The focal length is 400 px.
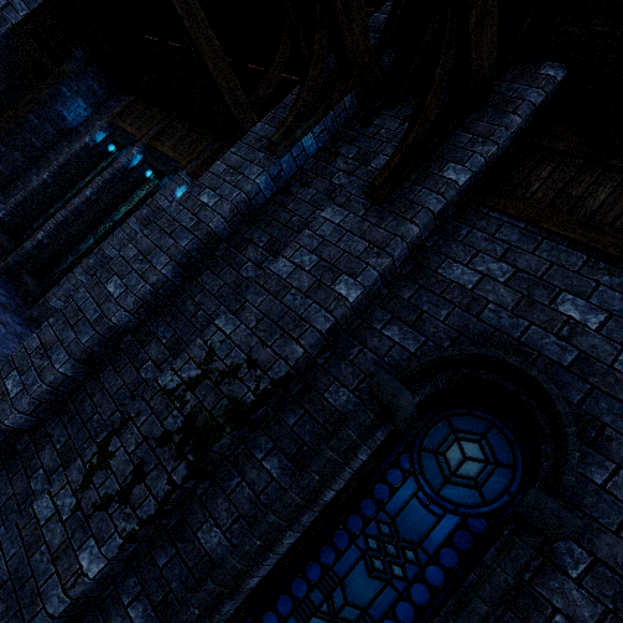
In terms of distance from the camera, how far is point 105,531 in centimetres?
305

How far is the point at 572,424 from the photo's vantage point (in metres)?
2.35

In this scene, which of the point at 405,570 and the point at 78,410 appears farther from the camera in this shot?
the point at 78,410

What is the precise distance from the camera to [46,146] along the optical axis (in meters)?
15.6

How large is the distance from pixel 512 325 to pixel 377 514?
1.87 metres

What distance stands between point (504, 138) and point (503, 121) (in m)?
0.18

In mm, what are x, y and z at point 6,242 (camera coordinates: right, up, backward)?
(-9838, 2187, -13398)

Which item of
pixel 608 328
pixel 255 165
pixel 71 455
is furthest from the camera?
pixel 255 165

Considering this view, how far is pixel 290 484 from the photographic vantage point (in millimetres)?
2789

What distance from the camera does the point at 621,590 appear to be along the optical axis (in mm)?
2066

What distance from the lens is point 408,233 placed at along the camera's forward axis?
3565 mm

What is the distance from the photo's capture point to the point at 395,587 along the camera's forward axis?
279 centimetres

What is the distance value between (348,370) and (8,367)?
12.8 ft

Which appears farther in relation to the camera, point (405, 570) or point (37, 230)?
point (37, 230)

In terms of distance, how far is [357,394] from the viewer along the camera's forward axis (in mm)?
3229

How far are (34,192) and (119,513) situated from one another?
15.1m

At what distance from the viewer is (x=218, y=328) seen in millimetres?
3741

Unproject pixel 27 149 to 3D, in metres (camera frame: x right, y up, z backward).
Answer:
(-10.25, 5.81, -15.27)

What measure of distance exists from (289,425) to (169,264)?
2.37 m

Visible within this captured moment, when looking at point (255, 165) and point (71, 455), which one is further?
point (255, 165)

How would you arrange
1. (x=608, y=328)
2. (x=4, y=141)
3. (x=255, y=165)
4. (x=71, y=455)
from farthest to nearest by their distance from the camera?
(x=4, y=141), (x=255, y=165), (x=71, y=455), (x=608, y=328)

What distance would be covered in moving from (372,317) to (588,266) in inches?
69.3

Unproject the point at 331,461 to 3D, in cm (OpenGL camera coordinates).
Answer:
(15, -109, -278)
